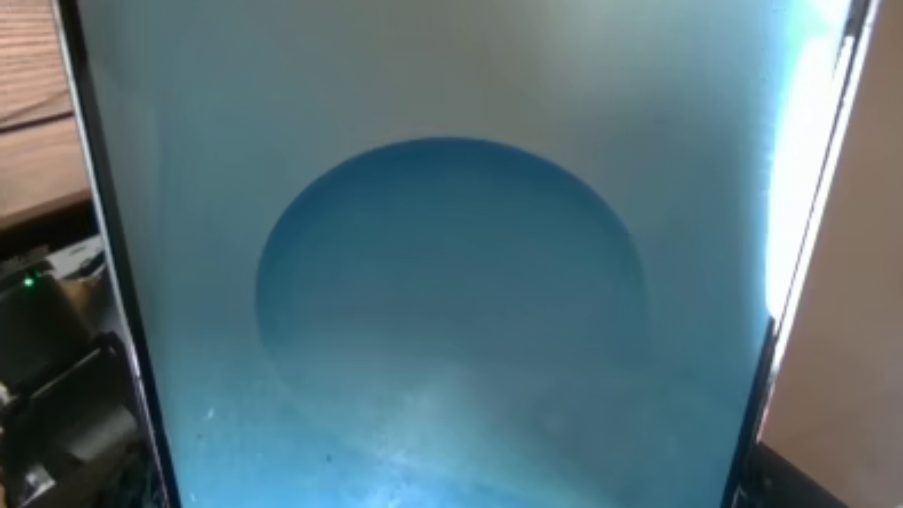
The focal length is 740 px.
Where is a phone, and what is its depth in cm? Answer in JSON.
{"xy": [462, 46], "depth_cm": 6.7}
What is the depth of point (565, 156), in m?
0.071
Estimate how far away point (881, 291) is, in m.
0.838
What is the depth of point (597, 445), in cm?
8.6
